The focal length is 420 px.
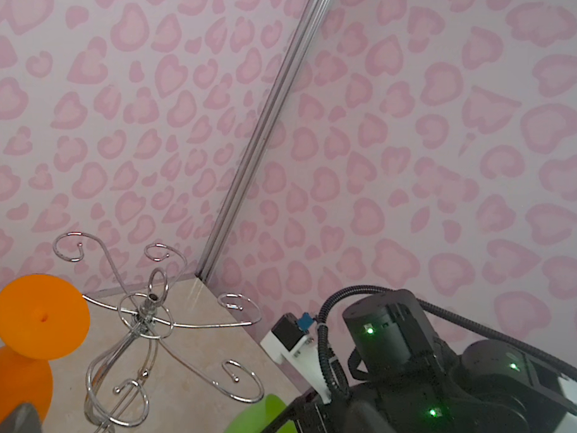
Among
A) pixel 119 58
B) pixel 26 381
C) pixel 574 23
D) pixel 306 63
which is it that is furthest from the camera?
pixel 306 63

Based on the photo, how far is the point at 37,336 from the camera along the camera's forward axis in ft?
0.973

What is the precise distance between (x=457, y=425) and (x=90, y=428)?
0.498 meters

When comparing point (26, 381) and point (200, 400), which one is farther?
point (200, 400)

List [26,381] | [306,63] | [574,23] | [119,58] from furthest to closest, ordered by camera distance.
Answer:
1. [306,63]
2. [574,23]
3. [119,58]
4. [26,381]

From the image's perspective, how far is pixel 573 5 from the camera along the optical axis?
739mm

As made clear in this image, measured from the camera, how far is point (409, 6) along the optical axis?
85.2cm

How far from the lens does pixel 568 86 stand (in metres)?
0.749

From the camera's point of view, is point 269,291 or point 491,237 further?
point 269,291

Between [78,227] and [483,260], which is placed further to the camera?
[483,260]

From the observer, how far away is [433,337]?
1.511 feet

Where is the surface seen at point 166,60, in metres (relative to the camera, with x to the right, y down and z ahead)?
(-0.221, -0.263, 0.723)

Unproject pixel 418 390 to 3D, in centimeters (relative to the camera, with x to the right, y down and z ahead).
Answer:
(11.5, 15.1, 45.2)

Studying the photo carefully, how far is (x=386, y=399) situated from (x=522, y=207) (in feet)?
1.518

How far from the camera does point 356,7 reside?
900 millimetres

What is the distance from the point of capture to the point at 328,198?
0.961m

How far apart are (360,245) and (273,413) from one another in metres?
0.459

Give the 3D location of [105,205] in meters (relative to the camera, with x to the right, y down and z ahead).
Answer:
(-0.360, -0.020, 0.778)

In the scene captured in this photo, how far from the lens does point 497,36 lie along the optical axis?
788mm

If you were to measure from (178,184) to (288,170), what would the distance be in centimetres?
25.9

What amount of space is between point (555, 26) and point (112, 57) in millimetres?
695

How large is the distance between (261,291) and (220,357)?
213 millimetres

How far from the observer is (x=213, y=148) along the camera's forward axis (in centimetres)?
93.7
